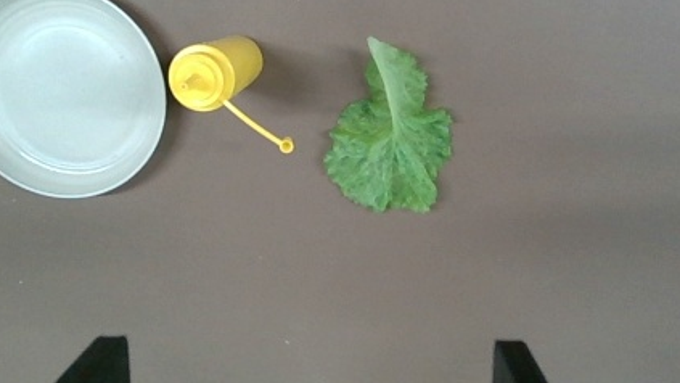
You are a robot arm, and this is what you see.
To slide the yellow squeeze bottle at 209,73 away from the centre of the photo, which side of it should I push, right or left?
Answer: Right.
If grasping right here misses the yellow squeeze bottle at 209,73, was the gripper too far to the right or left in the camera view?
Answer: Right.
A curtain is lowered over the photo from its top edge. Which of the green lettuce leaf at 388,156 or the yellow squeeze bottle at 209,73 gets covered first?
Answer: The yellow squeeze bottle.
